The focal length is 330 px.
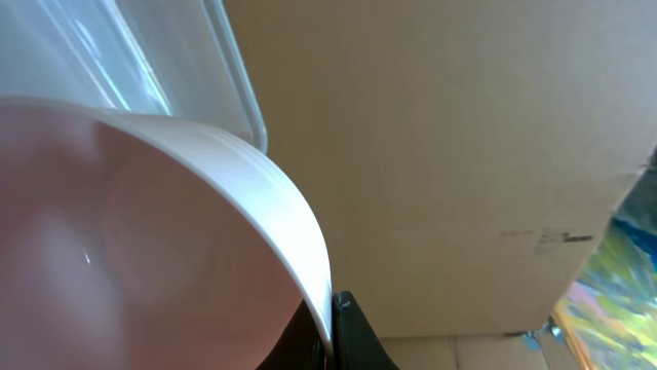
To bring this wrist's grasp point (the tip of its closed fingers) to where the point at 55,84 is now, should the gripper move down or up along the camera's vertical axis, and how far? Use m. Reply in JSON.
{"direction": "up", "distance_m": 0.108}

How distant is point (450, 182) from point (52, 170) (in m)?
0.706

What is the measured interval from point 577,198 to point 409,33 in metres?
0.544

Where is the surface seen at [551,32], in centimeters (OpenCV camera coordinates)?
(33.2, -22.9, 49.3)

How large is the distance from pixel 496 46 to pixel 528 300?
2.812 ft

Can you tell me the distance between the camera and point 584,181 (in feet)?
2.267

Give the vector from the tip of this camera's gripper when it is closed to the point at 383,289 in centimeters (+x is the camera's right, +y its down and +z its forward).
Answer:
(16.8, 28.6, 93.6)

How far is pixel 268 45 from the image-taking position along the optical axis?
1.749ft

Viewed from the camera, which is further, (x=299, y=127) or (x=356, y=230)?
(x=356, y=230)

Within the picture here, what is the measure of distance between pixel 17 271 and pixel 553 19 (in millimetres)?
628

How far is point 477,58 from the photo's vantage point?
527mm

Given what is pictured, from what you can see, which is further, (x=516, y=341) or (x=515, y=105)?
(x=516, y=341)

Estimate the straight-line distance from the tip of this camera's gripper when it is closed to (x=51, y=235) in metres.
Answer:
0.087

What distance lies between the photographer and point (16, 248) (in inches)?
3.86

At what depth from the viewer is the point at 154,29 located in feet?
1.054

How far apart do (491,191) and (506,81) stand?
262 mm

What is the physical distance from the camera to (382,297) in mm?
1067

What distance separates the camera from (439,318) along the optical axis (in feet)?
3.755

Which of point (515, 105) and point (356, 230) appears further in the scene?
point (356, 230)

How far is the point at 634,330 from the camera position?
109.2 centimetres

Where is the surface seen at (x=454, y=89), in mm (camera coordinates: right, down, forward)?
(213, -164, 567)

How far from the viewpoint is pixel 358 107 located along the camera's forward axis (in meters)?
0.600

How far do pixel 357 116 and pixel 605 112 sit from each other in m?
0.433

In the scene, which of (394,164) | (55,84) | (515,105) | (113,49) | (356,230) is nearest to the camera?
(55,84)

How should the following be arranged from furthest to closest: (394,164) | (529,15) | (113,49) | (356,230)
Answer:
(356,230) → (394,164) → (529,15) → (113,49)

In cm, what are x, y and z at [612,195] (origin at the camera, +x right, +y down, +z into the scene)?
(61.2, 2.1, 71.4)

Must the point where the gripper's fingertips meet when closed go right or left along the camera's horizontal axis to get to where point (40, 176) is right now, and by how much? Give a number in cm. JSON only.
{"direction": "left", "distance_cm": 8.0}
